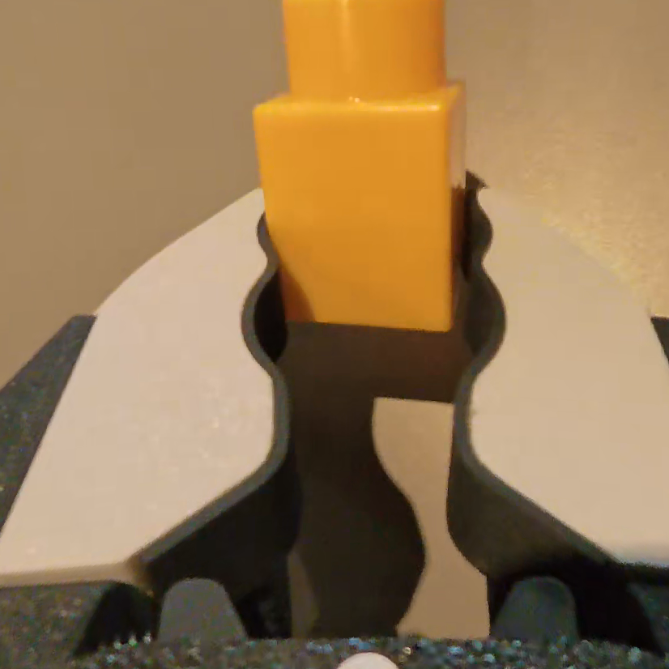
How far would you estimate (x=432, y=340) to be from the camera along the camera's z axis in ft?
0.493

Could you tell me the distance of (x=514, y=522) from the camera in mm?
69

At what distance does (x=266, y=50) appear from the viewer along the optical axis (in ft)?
0.594

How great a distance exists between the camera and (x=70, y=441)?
0.078 m

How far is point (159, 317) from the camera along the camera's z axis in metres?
0.094

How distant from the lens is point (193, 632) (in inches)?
2.38

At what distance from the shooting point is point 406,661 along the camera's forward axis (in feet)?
0.179
